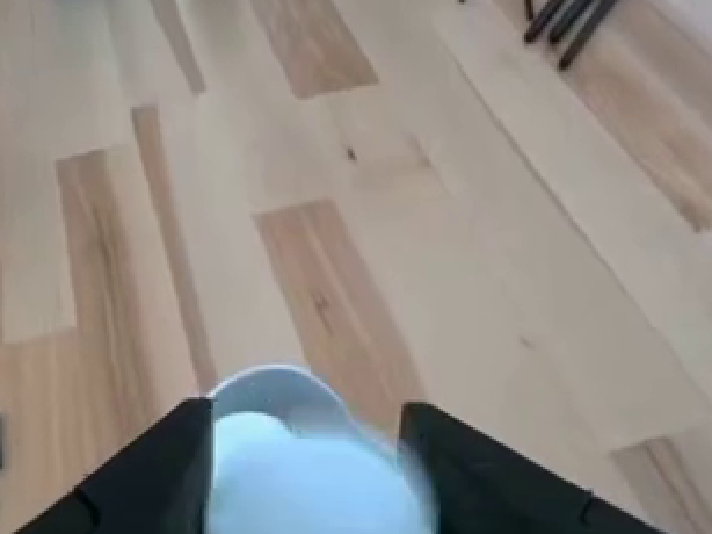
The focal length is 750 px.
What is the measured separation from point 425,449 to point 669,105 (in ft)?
1.178

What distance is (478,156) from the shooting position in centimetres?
38.1

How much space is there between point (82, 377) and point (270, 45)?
0.772 feet

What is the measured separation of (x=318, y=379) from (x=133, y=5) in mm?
302

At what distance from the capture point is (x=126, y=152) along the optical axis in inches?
15.03

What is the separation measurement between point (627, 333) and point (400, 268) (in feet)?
0.304

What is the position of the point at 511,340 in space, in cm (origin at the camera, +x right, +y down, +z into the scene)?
(6.0, 2.9, 31.1)

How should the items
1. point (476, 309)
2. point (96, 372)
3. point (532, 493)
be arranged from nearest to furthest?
point (532, 493)
point (96, 372)
point (476, 309)

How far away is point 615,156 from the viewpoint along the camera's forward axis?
0.381 m

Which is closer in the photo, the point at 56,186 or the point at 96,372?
the point at 96,372

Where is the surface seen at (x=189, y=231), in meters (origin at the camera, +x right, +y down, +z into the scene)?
(-0.078, -0.017, 0.347)

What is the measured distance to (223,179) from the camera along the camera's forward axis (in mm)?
369

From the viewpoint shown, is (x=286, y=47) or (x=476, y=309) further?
(x=286, y=47)

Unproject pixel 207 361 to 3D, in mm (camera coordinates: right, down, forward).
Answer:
(-61, 38, 301)

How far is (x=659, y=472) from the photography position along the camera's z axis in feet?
0.908

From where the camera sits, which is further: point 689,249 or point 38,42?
point 38,42

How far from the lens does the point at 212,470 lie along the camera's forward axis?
9.1 cm

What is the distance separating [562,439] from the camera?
0.283 meters

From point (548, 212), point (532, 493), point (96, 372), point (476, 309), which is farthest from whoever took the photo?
point (548, 212)

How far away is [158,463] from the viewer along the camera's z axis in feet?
0.262

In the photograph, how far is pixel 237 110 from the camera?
1.325ft

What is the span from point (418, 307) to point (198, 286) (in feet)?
0.310
